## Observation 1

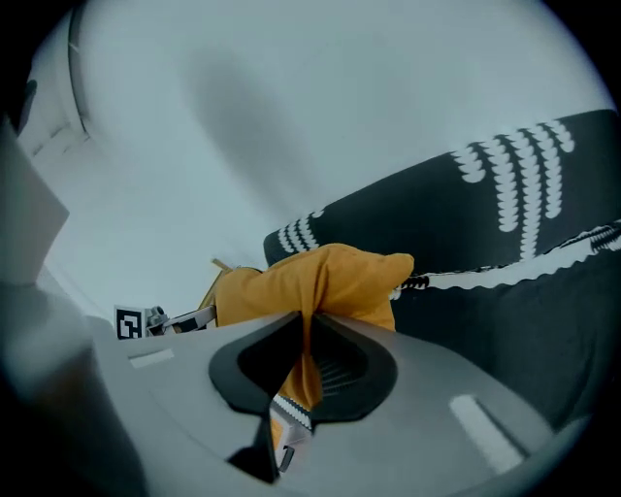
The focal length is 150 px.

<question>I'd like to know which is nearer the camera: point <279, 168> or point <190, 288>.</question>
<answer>Point <279, 168> is nearer.</answer>
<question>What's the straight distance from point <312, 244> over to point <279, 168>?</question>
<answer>I'd say 0.272 m.</answer>
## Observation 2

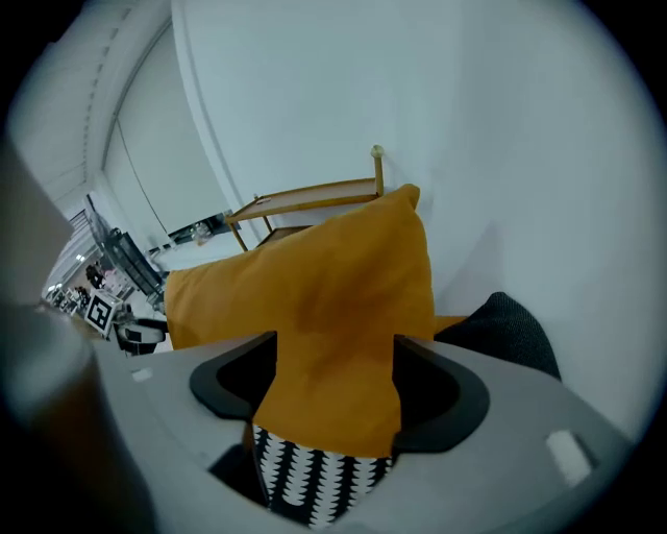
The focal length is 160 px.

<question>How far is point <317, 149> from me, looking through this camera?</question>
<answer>Approximately 0.625 m.</answer>
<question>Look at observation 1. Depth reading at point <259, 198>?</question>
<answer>Somewhere near 0.536 m.</answer>
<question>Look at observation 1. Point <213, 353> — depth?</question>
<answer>About 0.049 m from the camera.</answer>
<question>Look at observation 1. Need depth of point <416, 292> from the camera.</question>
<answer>Point <416, 292> sits about 0.352 m away.</answer>
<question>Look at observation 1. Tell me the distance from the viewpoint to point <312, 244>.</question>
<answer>Roughly 0.519 m.</answer>
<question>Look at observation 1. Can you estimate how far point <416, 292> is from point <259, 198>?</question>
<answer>About 0.616 m, straight-line.</answer>
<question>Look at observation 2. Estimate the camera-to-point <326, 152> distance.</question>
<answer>I'd estimate 0.628 m.</answer>
